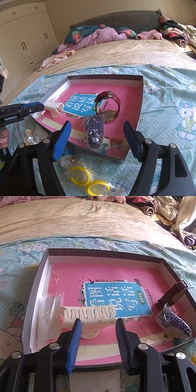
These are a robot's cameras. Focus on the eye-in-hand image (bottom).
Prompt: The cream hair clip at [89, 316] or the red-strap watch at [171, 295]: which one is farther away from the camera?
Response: Comparing how far the cream hair clip at [89, 316] and the red-strap watch at [171, 295] are from the camera, the farther is the red-strap watch.

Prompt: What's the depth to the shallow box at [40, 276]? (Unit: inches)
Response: The range from the camera to the shallow box at [40, 276] is 8.0 in.

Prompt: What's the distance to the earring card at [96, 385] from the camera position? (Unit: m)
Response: The estimated depth of the earring card at [96, 385] from the camera is 0.128 m.

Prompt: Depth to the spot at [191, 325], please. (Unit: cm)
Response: From where the picture was taken, the spot at [191, 325] is about 21.6 cm away.

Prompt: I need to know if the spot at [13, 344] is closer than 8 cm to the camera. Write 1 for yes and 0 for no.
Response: 0

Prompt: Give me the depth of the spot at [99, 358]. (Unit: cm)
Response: The z-distance from the camera to the spot at [99, 358] is 15.5 cm.

